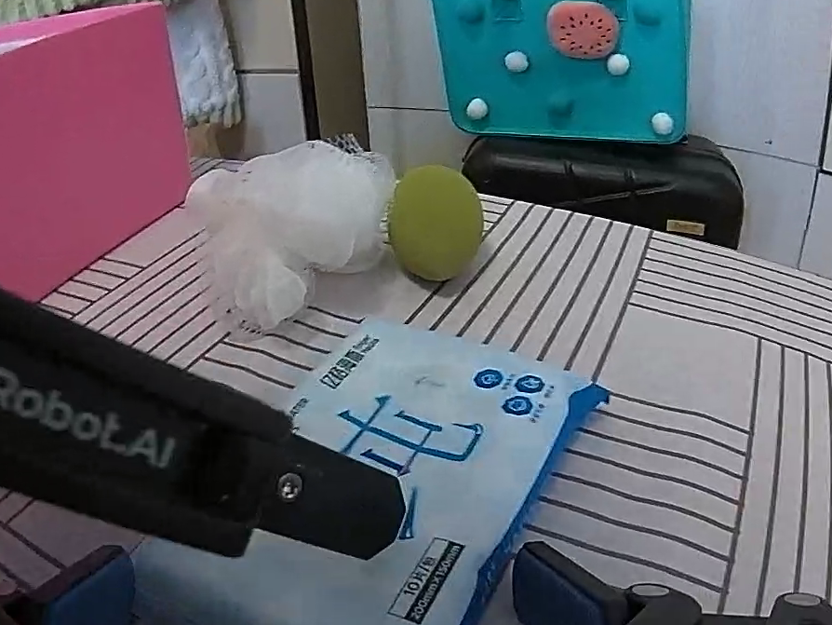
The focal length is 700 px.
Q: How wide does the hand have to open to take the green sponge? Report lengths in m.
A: Around 0.037 m.
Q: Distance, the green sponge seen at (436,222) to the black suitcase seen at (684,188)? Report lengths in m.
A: Around 0.596 m.
